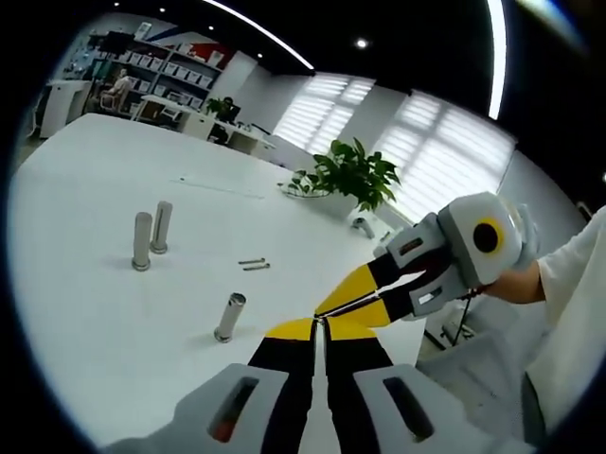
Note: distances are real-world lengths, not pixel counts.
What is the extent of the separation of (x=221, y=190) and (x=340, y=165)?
0.56 metres

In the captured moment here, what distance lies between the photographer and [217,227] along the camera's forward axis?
32.2cm

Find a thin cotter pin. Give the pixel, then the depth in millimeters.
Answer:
[256,268], 293 millimeters

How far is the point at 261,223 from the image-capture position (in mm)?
435

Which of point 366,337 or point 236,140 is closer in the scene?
point 366,337

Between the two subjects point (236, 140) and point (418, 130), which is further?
point (236, 140)

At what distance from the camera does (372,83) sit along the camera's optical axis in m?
2.70

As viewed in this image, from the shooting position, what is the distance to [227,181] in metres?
0.54

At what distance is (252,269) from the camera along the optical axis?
0.28 meters

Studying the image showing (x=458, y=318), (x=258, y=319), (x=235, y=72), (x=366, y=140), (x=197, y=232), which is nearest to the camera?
(x=258, y=319)

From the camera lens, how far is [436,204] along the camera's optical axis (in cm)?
207.9

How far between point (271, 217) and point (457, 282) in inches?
17.20

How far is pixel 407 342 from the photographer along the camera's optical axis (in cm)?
32.1

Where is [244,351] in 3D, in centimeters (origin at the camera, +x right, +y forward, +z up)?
(-7.2, 16.4, -12.0)

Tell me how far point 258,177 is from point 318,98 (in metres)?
3.63

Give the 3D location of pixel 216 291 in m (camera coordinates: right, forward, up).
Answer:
(-0.119, 0.209, -0.073)

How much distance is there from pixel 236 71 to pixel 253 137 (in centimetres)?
282.3

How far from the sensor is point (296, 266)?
36.4 centimetres
